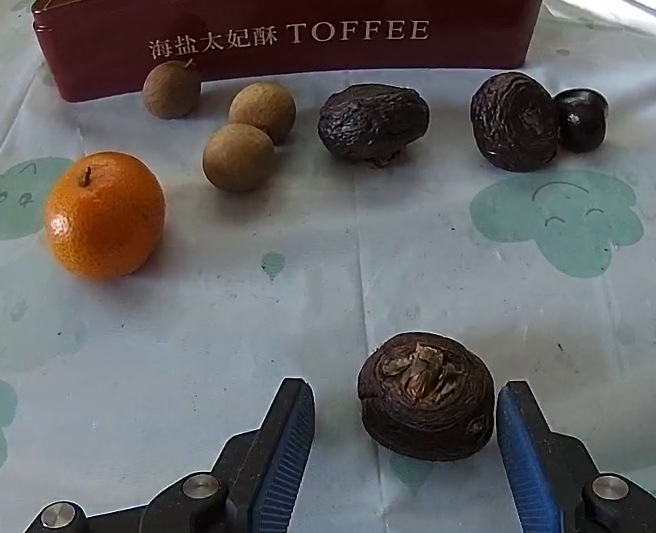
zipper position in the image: Can't see any zipper.
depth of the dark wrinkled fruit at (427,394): 11.2 cm.
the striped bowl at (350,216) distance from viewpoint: Not in frame.
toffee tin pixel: (288,36)
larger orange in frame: 1.
